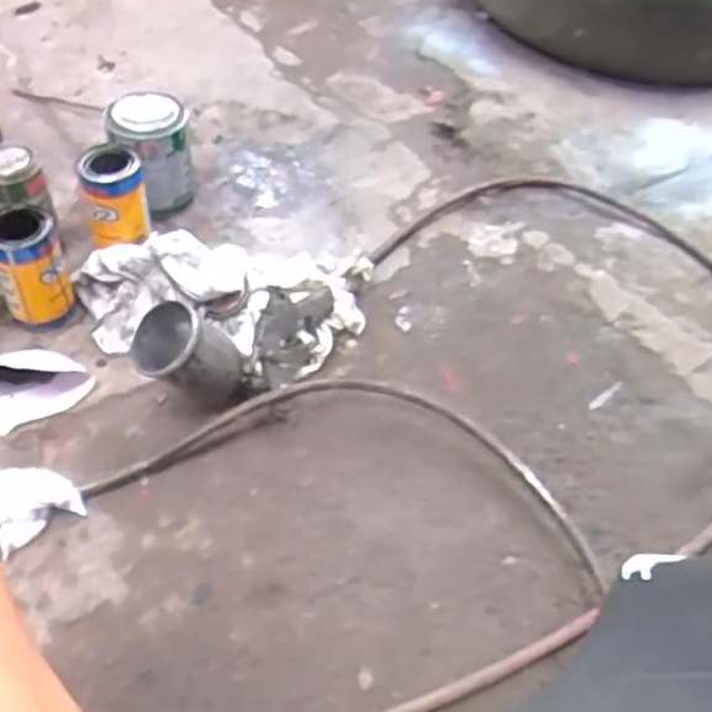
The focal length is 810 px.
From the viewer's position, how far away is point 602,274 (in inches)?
41.02

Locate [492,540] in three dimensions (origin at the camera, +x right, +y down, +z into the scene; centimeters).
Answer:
(13.5, 18.3, 80.4)

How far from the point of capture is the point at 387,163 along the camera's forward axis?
114.5 cm

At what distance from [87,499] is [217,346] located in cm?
19.9

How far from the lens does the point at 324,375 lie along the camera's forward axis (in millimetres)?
898

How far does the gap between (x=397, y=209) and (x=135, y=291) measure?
0.369 meters

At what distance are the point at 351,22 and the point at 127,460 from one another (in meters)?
0.987

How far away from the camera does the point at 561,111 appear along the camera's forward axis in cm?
124.7

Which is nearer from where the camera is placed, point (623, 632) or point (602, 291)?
point (623, 632)

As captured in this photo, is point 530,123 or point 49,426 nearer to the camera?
point 49,426

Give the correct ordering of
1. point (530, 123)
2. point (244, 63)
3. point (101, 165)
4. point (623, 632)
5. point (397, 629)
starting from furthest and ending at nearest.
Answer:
1. point (244, 63)
2. point (530, 123)
3. point (101, 165)
4. point (397, 629)
5. point (623, 632)

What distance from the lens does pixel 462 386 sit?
35.68 inches

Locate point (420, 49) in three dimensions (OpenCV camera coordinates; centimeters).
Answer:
(11.1, -53.3, 141.1)

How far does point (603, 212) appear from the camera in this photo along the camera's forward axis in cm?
112.6

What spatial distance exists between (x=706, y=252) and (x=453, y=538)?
22.42 inches

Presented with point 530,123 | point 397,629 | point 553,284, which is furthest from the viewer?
point 530,123

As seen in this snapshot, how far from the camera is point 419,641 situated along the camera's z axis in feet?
2.383

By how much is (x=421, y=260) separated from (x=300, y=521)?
0.394 meters

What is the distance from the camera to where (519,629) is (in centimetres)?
75.6

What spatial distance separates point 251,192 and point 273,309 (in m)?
0.325

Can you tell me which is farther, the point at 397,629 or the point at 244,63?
the point at 244,63

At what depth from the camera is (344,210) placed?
109.3 centimetres

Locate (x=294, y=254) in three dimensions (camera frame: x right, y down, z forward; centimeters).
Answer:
(-7.8, -12.7, 100.9)
